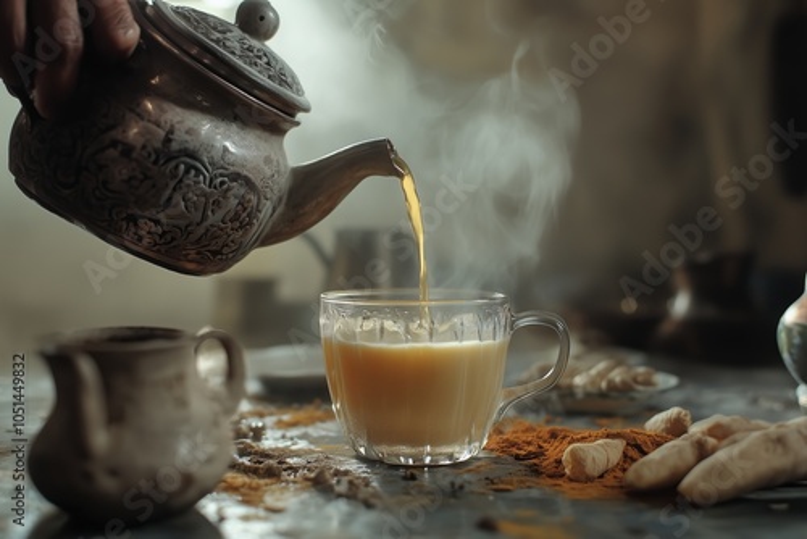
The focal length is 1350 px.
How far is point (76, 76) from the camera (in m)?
0.58
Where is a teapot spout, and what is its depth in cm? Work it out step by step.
Position in the image: (328, 186)
Edges: (260, 242), (389, 141)
Apparent span = √((389 − 260)² + (242 − 141)²) = 164 px
Physical span ≈ 8.0 cm
Distance = focal length × physical span ÷ apparent span = 1350 × 8.0 ÷ 164 = 65.9 cm
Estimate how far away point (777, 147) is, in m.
0.98
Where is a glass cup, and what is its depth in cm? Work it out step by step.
Position in the image: (423, 370)
Edges: (330, 376), (565, 360)
Apparent span = √((565 − 330)² + (376 − 360)²) = 236 px
Physical span ≈ 11.0 cm
Distance = focal length × physical span ÷ apparent span = 1350 × 11.0 ÷ 236 = 62.9 cm
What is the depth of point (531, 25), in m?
0.96
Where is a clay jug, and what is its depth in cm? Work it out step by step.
Position in the image: (134, 423)
Edges: (52, 502), (228, 334)
Apparent span = √((228 − 52)² + (502 − 334)²) = 243 px
Physical span ≈ 9.4 cm
Distance = focal length × physical span ÷ apparent span = 1350 × 9.4 ÷ 243 = 52.2 cm
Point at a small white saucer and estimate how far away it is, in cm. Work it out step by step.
Position in the image: (288, 367)
Edges: (247, 363), (323, 368)
Apparent span = √((323 − 247)² + (368 − 363)²) = 76 px
Physical span ≈ 5.1 cm
Distance = focal length × physical span ÷ apparent span = 1350 × 5.1 ÷ 76 = 90.6 cm
